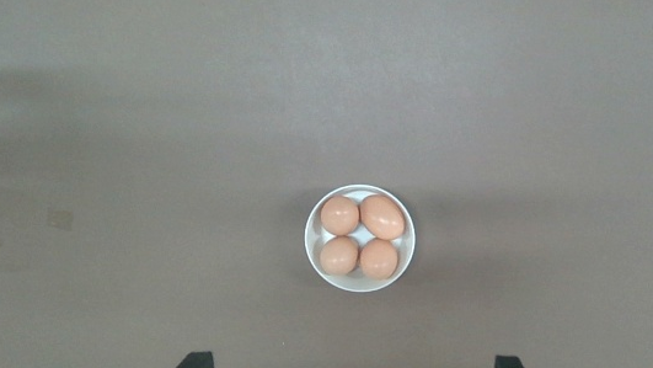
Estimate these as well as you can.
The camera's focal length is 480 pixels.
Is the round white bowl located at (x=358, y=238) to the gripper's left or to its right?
Left

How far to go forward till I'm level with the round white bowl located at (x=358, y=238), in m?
0.384 m

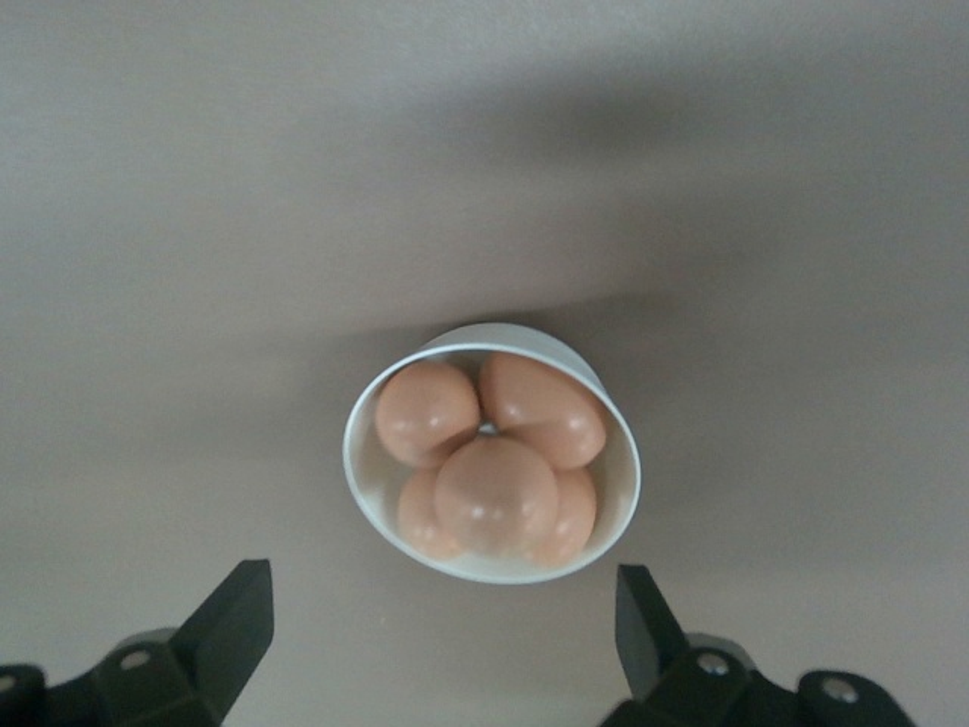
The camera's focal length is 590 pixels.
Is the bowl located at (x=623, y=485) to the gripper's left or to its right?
Right

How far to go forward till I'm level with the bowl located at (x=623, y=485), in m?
0.076 m

